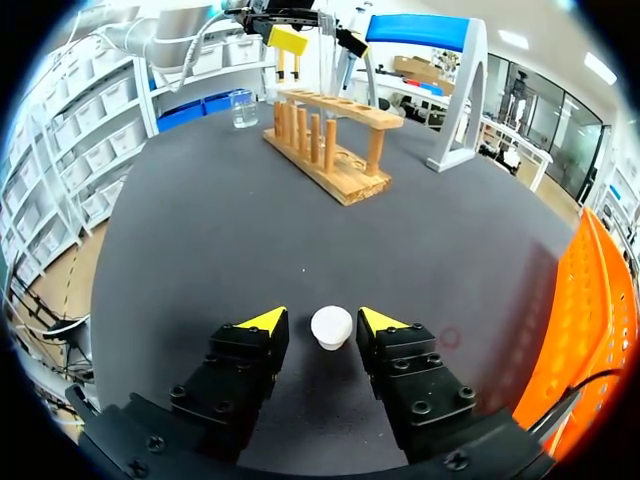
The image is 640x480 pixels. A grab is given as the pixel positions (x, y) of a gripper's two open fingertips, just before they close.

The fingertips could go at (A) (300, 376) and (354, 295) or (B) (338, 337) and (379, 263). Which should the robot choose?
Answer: A

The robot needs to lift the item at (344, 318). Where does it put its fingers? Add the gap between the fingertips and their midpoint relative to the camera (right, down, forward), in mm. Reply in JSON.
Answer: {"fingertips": [[295, 329], [367, 338]], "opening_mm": 43, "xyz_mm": [4, 60, 115]}

